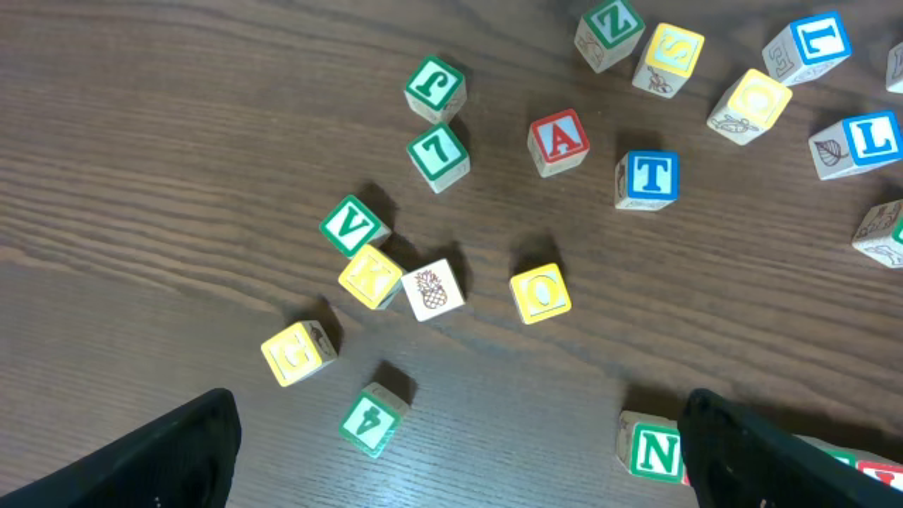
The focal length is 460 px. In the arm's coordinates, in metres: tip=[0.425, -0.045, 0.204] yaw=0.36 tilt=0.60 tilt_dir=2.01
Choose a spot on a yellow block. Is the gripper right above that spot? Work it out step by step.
Yellow block: at (675, 43)
Going straight down, the gripper lands at: (469, 351)
Gap right in the picture: about 0.129 m
Gap up in the picture: about 0.195 m
Picture right, in the arm's axes = (cos(yaw), sin(yaw)) = (cos(0.36), sin(0.36)) = (0.936, 0.352)
Picture up, in the arm's axes = (-sin(yaw), cos(yaw)) = (-0.352, 0.936)
Move = gap right * picture right + gap up * picture up = 0.129 * (0.936, 0.352) + 0.195 * (-0.352, 0.936) = (0.052, 0.228) m
Goal = tip + move = (0.425, -0.045) + (0.052, 0.228) = (0.477, 0.183) m
Distance to move = sqrt(0.052^2 + 0.228^2) = 0.234 m
Lined up (within 0.02 m)? 0.234 >= 0.02, so no
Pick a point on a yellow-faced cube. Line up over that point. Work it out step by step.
Yellow-faced cube: at (538, 287)
Going straight down, the gripper lands at: (469, 351)
Gap right in the picture: about 0.042 m
Gap up in the picture: about 0.041 m
Picture right, in the arm's axes = (cos(yaw), sin(yaw)) = (cos(0.36), sin(0.36)) = (0.936, 0.352)
Picture up, in the arm's axes = (-sin(yaw), cos(yaw)) = (-0.352, 0.936)
Move = gap right * picture right + gap up * picture up = 0.042 * (0.936, 0.352) + 0.041 * (-0.352, 0.936) = (0.025, 0.053) m
Goal = tip + move = (0.425, -0.045) + (0.025, 0.053) = (0.450, 0.008) m
Distance to move = sqrt(0.025^2 + 0.053^2) = 0.059 m
Already lined up (within 0.02 m)? 0.059 >= 0.02, so no
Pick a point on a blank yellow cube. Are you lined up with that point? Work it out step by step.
Blank yellow cube: at (299, 352)
Going straight down, the gripper lands at: (469, 351)
Gap right in the picture: about -0.103 m
Gap up in the picture: about 0.000 m
Picture right, in the arm's axes = (cos(yaw), sin(yaw)) = (cos(0.36), sin(0.36)) = (0.936, 0.352)
Picture up, in the arm's axes = (-sin(yaw), cos(yaw)) = (-0.352, 0.936)
Move = gap right * picture right + gap up * picture up = -0.103 * (0.936, 0.352) + 0.000 * (-0.352, 0.936) = (-0.096, -0.036) m
Goal = tip + move = (0.425, -0.045) + (-0.096, -0.036) = (0.329, -0.081) m
Distance to move = sqrt((-0.096)^2 + (-0.036)^2) = 0.103 m
Lined up (within 0.02 m)? 0.103 >= 0.02, so no
